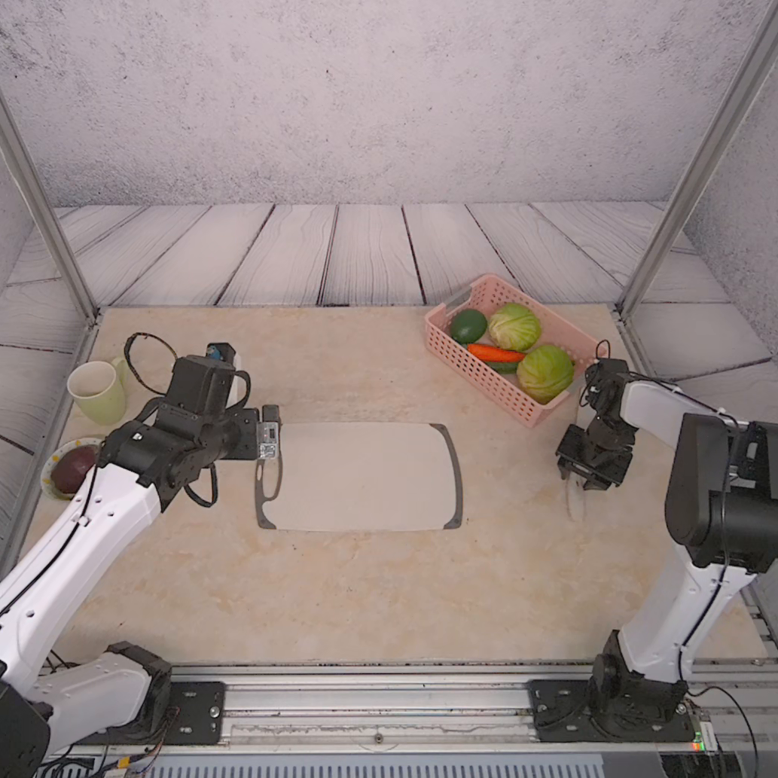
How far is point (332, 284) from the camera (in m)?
1.226
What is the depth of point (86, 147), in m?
0.991
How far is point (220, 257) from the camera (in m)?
1.179
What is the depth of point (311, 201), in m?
1.076
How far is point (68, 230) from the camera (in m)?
1.116
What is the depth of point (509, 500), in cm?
94.4
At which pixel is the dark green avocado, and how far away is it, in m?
(468, 326), 1.150 m
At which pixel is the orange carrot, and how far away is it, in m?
(489, 354), 1.123 m
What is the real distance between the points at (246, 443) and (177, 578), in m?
0.311
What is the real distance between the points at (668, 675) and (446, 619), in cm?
28.6
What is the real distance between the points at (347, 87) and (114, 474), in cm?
70.8
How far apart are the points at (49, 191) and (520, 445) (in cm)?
97.8
